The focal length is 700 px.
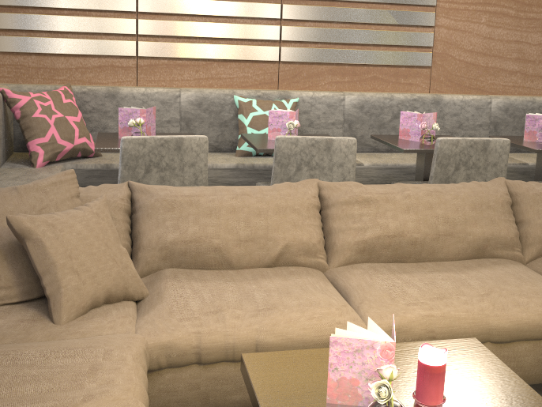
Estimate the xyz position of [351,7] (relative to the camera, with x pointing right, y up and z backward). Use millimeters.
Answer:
(528, 1290, -4517)

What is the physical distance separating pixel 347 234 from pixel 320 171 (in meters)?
0.71

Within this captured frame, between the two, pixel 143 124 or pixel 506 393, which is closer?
pixel 506 393

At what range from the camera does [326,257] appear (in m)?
2.55

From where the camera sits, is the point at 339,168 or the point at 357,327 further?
the point at 339,168

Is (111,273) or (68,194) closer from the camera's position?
(111,273)

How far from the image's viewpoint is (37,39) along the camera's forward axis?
13.7 feet

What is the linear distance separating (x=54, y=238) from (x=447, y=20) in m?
3.47

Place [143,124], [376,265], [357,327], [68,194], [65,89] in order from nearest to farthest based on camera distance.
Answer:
[357,327] < [68,194] < [376,265] < [143,124] < [65,89]

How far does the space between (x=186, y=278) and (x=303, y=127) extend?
7.56 ft

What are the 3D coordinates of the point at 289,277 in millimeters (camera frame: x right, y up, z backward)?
(64, -253, -2412)

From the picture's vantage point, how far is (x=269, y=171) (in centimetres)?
408

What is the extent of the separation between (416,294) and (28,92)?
9.12ft

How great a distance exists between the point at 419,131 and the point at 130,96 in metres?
1.72

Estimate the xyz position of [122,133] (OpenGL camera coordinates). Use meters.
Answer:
(-0.75, 0.35, -3.55)

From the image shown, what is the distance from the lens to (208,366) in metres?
2.01

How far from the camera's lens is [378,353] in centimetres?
154

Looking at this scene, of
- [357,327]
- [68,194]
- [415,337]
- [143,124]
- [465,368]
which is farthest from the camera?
[143,124]

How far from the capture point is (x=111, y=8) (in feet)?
13.8

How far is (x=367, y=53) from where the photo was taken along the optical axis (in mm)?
4598

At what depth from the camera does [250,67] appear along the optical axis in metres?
4.48

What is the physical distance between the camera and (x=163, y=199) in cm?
243

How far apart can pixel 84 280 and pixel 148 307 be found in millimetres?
225
